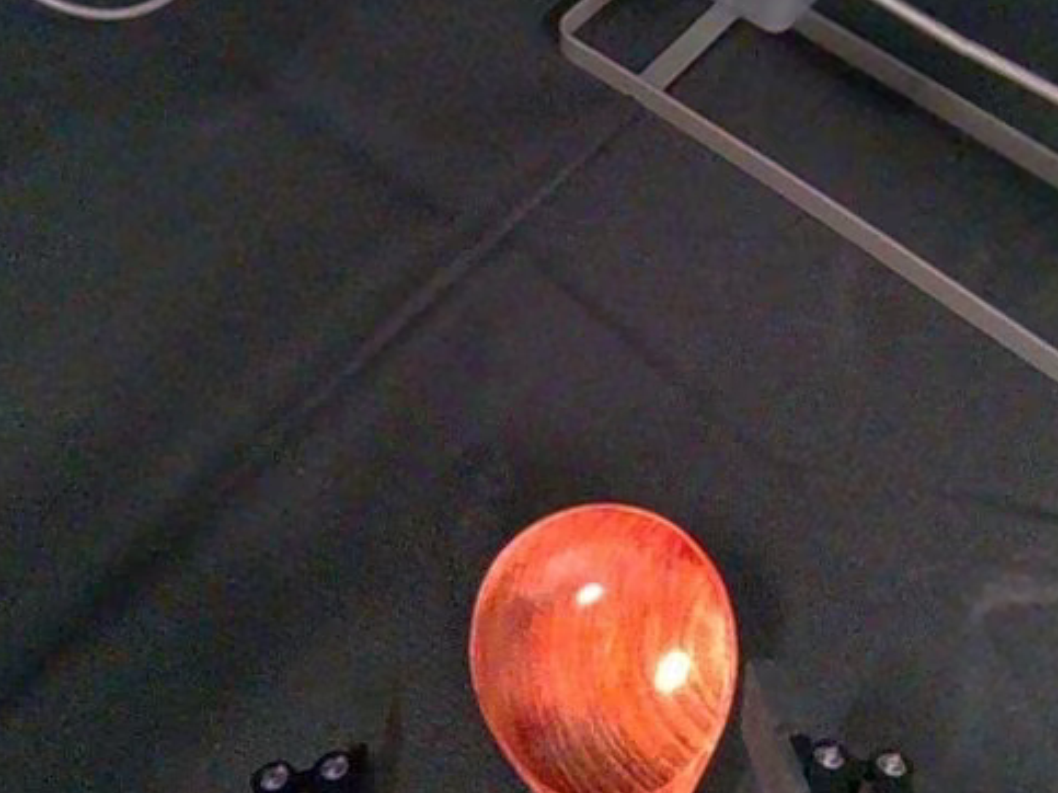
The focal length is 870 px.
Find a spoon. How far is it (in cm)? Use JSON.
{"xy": [603, 660], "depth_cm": 19.7}
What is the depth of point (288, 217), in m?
0.274
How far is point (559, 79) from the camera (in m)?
0.293
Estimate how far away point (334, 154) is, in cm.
28.4
